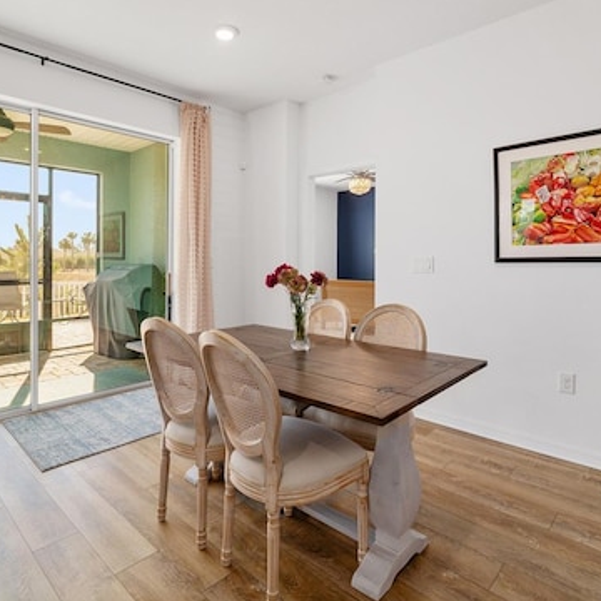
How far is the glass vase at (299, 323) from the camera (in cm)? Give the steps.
Endpoints: (300, 294), (300, 351)
Physical size ≈ 29.1 cm
Apparent size = 351 - 294 = 57 px
Focal length ≈ 430 px
Depth = focal length * physical size / apparent size = 430 * 29.1 / 57 = 219.5 cm
